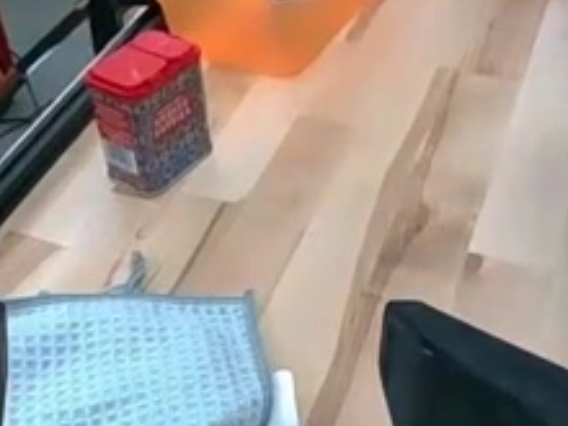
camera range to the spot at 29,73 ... 234.7 centimeters
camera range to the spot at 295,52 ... 61.8 centimeters
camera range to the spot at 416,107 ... 59.5 centimeters
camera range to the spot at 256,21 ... 60.6 centimeters
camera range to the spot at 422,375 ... 9.9 centimeters
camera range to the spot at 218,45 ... 63.8 centimeters
